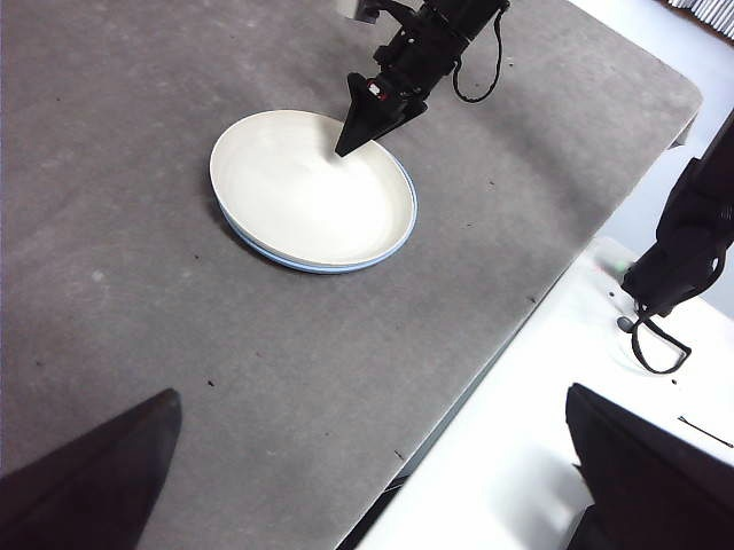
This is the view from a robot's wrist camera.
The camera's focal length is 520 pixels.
### Distance of pixel [410, 462] relative to pixel [8, 482], in centimetres?
36.8cm

### Distance of pixel [54, 87] relative to pixel [582, 134], in centimetres?
64.2cm

### Distance of pixel [120, 374] relative to pixel [390, 297], in centimetres?
23.6cm

### Between pixel [410, 462] and pixel [1, 146], what's closest to the camera?
pixel [410, 462]

### Camera-to-pixel [120, 374] range, in centimetres?
39.8cm

### Judging by depth only, is pixel [8, 482] nearer to the viewer than pixel [582, 134]? True or false?
true

